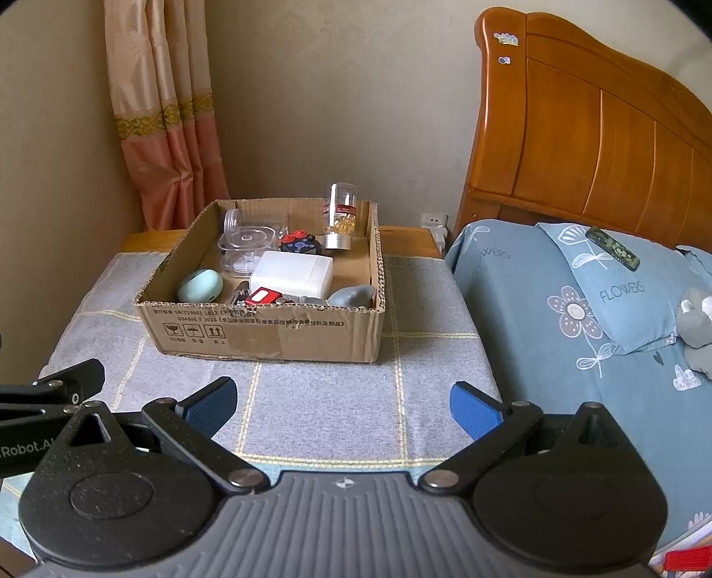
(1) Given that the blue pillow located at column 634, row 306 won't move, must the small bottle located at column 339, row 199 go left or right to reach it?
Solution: right
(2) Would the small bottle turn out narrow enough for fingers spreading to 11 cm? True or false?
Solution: true
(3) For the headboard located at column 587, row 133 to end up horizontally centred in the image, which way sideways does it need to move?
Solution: left
